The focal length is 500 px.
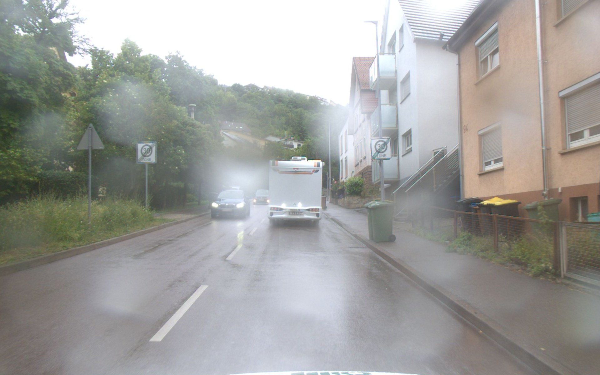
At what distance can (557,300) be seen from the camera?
20.8ft

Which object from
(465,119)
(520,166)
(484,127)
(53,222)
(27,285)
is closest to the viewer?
(27,285)

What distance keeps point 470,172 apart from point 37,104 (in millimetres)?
13264

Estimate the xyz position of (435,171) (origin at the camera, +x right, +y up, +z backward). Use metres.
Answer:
(5.36, 0.50, -20.65)

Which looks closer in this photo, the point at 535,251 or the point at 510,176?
the point at 535,251

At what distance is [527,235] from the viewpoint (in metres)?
8.83

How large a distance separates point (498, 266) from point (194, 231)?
39.0ft

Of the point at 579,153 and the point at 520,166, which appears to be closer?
the point at 579,153

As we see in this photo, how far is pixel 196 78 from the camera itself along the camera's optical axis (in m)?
57.5

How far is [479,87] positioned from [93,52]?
38.5 ft

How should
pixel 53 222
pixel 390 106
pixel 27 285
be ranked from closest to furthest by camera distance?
1. pixel 27 285
2. pixel 53 222
3. pixel 390 106

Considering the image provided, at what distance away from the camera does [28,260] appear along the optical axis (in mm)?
9678

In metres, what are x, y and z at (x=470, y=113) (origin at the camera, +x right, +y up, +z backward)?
(5.66, 2.31, -17.30)

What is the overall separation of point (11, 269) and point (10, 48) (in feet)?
13.5

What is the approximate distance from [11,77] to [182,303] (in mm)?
6357

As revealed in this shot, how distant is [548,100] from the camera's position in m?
12.2

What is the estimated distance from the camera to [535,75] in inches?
505

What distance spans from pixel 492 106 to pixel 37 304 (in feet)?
43.9

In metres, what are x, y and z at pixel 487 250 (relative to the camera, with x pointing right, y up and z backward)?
(3.78, -1.30, -10.46)

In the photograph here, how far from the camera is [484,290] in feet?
22.9

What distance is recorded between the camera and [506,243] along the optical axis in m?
9.70

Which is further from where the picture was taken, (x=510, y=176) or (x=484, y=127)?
(x=484, y=127)

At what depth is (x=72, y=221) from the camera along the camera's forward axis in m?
13.6
